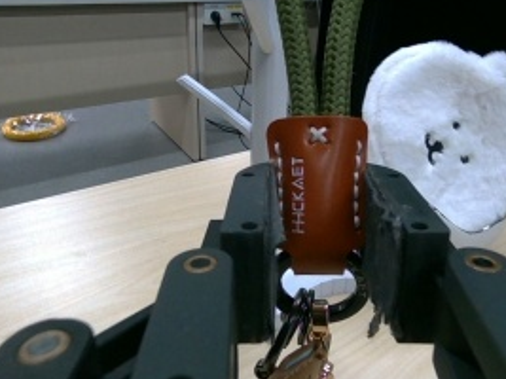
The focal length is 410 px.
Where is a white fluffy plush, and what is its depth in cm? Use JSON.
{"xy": [446, 114], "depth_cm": 30.2}
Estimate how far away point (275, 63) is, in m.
0.21
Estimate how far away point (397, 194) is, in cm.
8.9
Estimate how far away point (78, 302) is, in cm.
29.0
